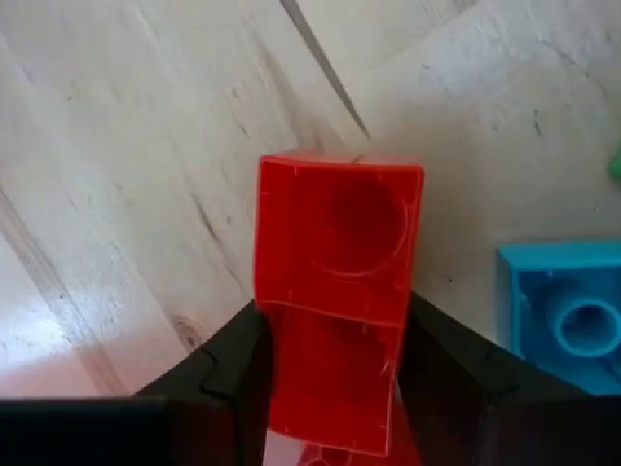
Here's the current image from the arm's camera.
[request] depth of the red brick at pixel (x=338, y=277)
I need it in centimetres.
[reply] ~8.6cm.
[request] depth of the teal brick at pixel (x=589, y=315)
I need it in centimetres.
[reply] ~9.3cm.
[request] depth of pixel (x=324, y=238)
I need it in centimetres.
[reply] ~8.6cm.
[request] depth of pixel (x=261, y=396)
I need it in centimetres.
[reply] ~8.0cm.
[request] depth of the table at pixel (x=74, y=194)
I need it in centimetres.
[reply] ~13.7cm.
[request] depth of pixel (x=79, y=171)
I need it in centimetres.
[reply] ~13.5cm.
